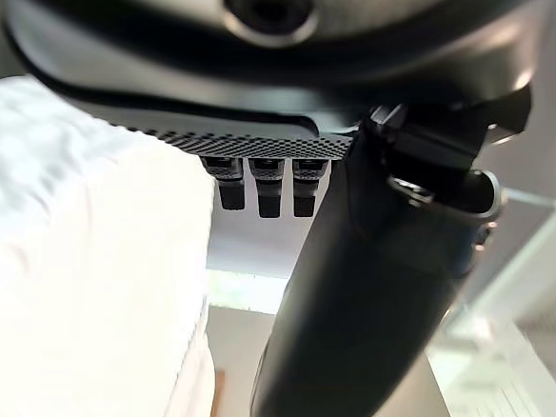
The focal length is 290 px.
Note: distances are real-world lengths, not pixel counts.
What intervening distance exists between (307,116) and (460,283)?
64 mm

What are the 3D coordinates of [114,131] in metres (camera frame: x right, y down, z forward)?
(-0.272, -0.128, 0.509)

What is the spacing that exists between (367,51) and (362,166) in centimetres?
3.5

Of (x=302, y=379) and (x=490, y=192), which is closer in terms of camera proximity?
(x=490, y=192)

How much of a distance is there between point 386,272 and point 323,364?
4.2cm

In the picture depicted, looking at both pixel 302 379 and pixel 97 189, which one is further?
pixel 97 189

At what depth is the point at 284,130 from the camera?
70mm

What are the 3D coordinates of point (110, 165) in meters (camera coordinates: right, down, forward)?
(-0.256, -0.067, 0.468)

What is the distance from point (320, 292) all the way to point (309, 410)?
2.08 inches

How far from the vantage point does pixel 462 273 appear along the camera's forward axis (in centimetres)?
7.7

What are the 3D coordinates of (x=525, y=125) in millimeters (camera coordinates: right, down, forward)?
(66, -22, 72)

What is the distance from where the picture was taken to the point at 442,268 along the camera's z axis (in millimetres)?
75

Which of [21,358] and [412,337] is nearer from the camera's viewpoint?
[412,337]

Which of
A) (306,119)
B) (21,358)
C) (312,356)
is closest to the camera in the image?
(306,119)

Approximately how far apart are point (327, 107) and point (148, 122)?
0.040 metres

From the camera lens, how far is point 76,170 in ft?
1.350

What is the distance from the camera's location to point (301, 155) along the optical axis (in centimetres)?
9.7

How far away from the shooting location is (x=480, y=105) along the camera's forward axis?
63mm

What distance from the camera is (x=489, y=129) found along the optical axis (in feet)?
0.219

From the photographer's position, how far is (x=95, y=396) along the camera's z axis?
50.1 centimetres

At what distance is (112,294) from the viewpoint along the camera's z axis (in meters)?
0.518

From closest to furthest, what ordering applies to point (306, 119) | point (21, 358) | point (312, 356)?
point (306, 119), point (312, 356), point (21, 358)

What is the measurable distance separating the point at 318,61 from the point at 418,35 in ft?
0.057
